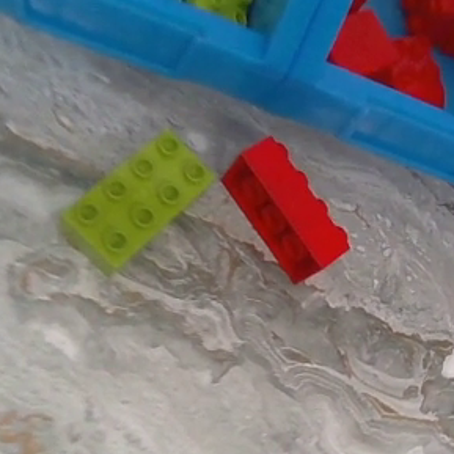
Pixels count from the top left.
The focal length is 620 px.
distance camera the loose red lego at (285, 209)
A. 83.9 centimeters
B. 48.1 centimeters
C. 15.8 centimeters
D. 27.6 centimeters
D
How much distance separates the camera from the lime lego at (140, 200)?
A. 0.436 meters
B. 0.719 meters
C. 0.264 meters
C
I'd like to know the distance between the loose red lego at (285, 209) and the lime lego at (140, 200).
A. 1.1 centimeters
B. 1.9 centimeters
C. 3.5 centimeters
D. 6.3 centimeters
D
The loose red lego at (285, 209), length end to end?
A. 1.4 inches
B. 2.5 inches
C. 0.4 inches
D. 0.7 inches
B
